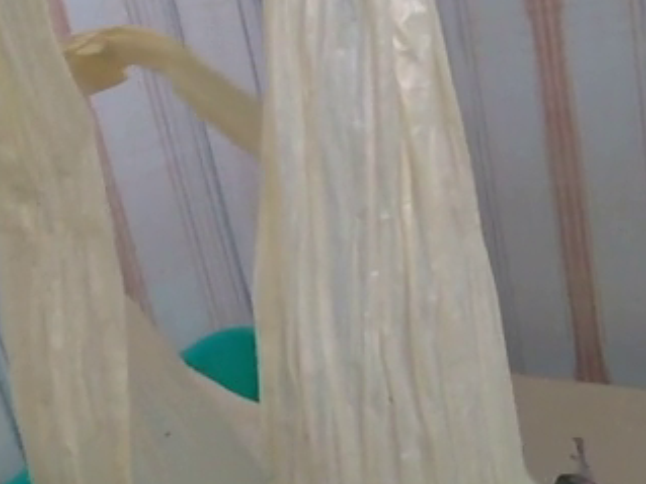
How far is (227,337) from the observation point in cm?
75.5

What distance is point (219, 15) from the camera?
0.776 m

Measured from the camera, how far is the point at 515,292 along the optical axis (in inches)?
32.56

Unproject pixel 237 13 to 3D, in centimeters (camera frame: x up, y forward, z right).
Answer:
(23.2, 79.7, -8.7)

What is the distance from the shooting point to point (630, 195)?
28.68 inches

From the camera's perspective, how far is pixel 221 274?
0.783 meters

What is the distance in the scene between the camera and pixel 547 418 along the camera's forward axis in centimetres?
70.5

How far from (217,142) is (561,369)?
0.419 meters

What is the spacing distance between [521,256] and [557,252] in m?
0.038

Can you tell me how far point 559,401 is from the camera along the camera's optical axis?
0.724 meters

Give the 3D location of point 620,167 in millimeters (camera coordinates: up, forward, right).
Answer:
(67, 725, 264)

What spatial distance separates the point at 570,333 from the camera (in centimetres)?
80.8

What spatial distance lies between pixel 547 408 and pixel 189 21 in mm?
486

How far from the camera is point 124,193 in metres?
0.688

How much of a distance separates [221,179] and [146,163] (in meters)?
0.096

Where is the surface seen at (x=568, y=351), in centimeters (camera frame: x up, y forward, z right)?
(-11.1, 81.6, 24.6)
